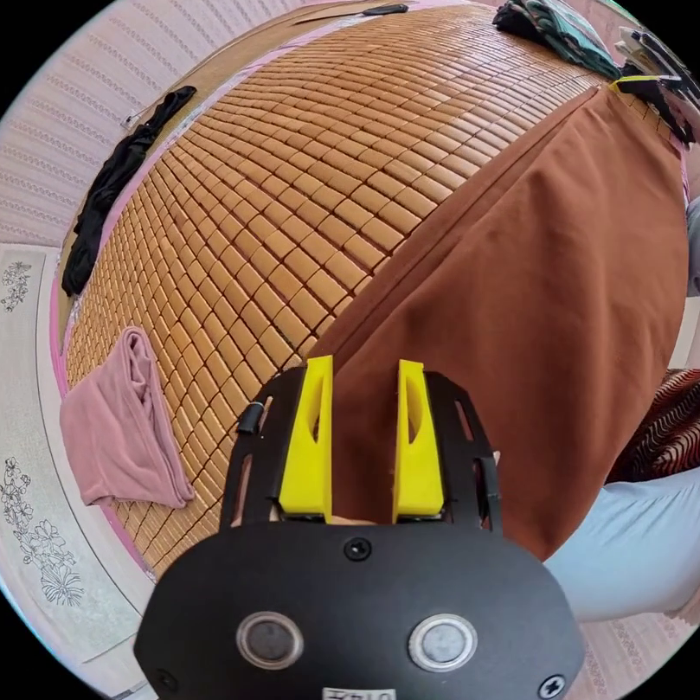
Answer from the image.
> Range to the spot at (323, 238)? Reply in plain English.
The depth is 24.5 cm.
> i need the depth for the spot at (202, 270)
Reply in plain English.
Around 29.1 cm.
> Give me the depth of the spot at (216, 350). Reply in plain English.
The camera is 27.4 cm from the spot at (216, 350).
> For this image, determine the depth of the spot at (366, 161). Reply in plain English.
The spot at (366, 161) sits about 24.4 cm away.
